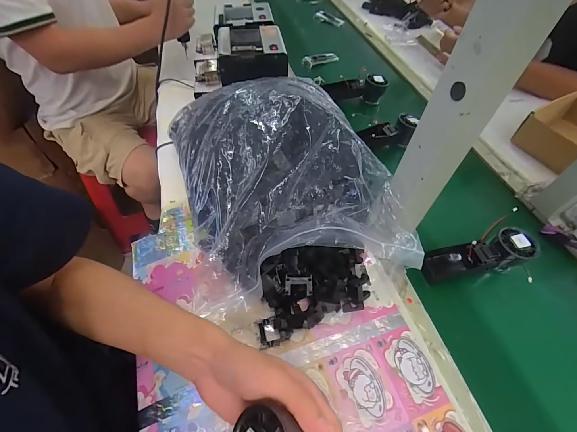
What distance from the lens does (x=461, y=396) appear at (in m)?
0.35

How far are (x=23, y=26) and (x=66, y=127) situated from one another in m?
0.30

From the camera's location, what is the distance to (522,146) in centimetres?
61.1

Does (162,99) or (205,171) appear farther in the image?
(162,99)

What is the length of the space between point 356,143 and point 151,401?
0.39 m

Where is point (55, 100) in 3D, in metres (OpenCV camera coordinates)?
(-0.650, -0.322, 0.812)

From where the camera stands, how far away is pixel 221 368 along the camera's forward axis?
0.824 feet

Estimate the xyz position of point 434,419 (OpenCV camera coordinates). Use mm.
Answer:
(162, 227, 323)

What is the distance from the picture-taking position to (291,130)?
1.247 feet

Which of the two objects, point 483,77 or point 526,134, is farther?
point 526,134

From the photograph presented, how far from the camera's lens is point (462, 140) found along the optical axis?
0.27 metres

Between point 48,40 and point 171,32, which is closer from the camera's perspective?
point 48,40

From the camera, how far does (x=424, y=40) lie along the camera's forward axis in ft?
3.02

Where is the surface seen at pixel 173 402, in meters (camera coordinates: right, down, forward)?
(-0.130, 0.211, 0.328)

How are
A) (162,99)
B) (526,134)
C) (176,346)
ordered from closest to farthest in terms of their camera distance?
(176,346) → (526,134) → (162,99)

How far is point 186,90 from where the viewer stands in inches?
29.06

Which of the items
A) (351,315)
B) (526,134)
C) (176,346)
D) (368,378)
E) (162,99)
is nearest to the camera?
(176,346)

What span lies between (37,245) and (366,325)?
36.6cm

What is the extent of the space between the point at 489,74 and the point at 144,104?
3.449 feet

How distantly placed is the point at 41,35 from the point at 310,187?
70.4cm

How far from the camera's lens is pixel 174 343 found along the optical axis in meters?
0.27

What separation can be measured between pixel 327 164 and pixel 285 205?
0.07 meters

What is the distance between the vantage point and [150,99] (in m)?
0.99
